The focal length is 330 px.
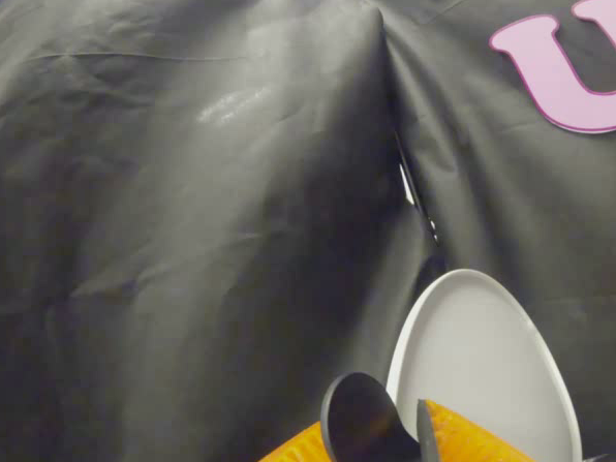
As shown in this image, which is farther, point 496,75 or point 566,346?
point 496,75

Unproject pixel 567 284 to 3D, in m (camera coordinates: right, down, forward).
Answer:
(0.404, 0.094, 0.401)

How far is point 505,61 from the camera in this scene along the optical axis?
0.46 m

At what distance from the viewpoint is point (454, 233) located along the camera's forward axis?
0.51 metres

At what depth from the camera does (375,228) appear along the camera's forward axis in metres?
0.48

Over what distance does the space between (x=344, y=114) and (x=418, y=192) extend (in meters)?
0.20

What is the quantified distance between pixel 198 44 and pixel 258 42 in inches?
4.47

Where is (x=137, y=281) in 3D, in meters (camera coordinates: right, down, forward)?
(-0.199, 0.059, 0.340)

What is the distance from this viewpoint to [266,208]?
413 millimetres

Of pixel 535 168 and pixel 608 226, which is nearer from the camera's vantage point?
pixel 608 226

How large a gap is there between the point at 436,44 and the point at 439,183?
14.38 inches

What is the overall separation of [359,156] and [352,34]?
1.156 ft

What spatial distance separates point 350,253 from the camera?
45.4 centimetres

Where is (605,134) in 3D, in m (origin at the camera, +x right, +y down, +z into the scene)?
(0.439, -0.191, 0.339)

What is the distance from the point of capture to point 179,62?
0.45 metres

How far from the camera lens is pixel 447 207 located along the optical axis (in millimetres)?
515

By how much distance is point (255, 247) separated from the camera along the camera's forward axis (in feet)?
1.30

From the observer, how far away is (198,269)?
0.37m

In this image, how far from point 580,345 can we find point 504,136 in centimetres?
43.6

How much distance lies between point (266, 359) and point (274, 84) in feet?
1.50
